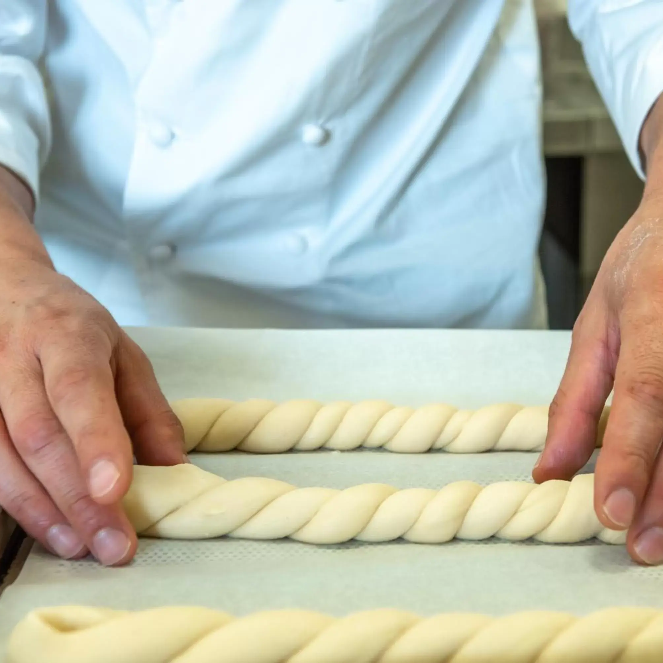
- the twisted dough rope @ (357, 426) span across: 0.020 m
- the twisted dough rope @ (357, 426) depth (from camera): 0.582 m
